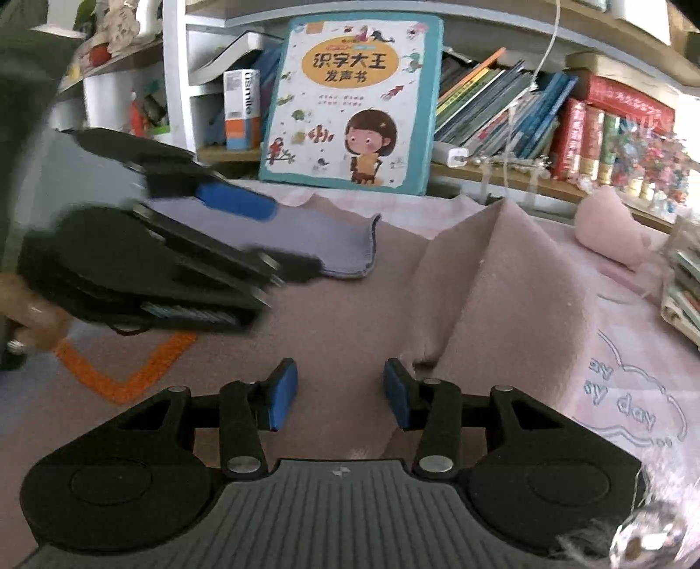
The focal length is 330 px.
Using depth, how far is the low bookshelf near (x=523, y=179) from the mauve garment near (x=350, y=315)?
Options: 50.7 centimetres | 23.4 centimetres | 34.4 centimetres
34.4 centimetres
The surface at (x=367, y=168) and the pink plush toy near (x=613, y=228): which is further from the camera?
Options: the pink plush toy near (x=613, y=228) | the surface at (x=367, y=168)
the surface at (x=367, y=168)
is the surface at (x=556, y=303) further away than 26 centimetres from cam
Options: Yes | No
No
